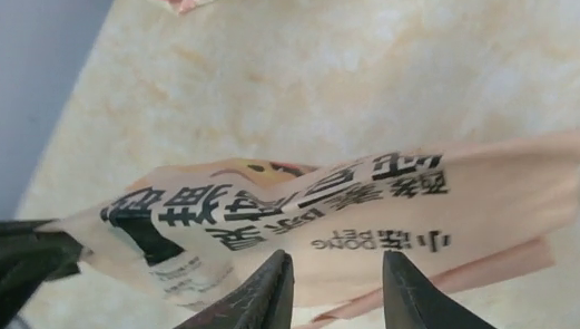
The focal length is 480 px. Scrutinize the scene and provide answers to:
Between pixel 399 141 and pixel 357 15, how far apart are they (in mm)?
121

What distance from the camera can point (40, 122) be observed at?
66.1 centimetres

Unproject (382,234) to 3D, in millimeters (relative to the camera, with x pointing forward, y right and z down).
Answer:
(219, 43, 33)

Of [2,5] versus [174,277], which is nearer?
[174,277]

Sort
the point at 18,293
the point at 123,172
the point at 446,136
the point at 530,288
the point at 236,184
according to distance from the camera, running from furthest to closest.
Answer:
the point at 123,172 > the point at 446,136 > the point at 530,288 > the point at 18,293 > the point at 236,184

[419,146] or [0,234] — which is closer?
[0,234]

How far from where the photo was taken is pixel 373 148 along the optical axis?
15.61 inches

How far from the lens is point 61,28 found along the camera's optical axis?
634 millimetres

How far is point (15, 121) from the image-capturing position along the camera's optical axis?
0.651 meters

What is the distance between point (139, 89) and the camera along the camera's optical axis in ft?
1.836

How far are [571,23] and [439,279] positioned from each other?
9.02 inches

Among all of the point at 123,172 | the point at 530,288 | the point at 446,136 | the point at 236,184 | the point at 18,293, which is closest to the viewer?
the point at 236,184

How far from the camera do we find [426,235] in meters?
0.210

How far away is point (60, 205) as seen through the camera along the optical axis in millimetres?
604

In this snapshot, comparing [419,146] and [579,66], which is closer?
[579,66]

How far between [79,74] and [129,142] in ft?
0.429

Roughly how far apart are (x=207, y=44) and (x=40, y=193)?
11.59 inches

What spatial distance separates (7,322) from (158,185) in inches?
3.65

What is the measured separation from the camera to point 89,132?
59.5 centimetres

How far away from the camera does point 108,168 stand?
22.40 inches

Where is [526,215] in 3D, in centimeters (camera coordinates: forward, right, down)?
(19.3, 10.1, 2.2)

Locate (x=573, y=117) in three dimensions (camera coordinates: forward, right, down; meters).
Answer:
(0.316, 0.199, -0.033)

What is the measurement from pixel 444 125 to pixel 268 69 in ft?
0.596
